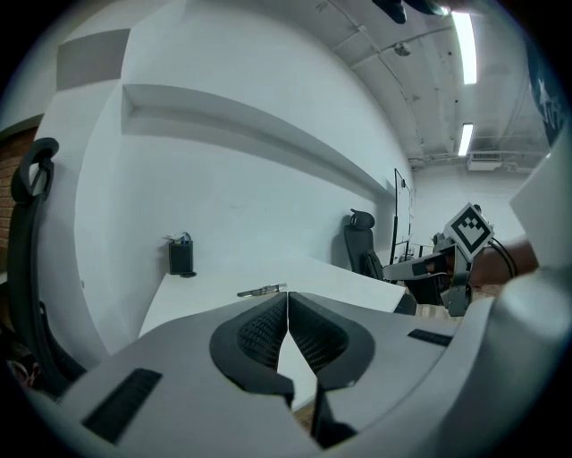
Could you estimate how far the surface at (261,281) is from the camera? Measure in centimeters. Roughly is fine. 51 cm
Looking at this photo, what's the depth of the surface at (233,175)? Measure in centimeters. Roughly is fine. 63 cm
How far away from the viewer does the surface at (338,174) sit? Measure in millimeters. 1106 mm
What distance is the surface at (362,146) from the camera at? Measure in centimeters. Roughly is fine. 107 cm
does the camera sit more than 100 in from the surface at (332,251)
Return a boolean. false
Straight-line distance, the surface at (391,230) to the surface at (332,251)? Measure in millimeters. 1912 mm
